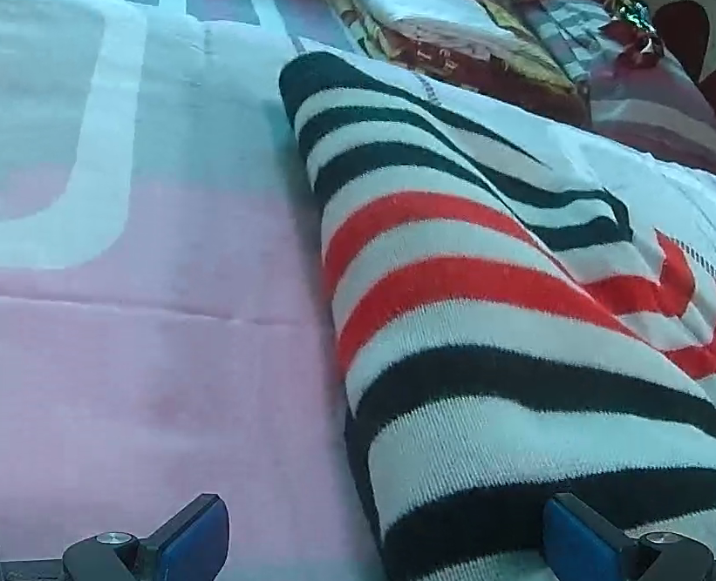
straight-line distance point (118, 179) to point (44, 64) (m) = 0.091
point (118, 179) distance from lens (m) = 0.247
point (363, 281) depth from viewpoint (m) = 0.189
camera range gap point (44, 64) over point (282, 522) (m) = 0.105
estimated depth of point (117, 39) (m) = 0.319
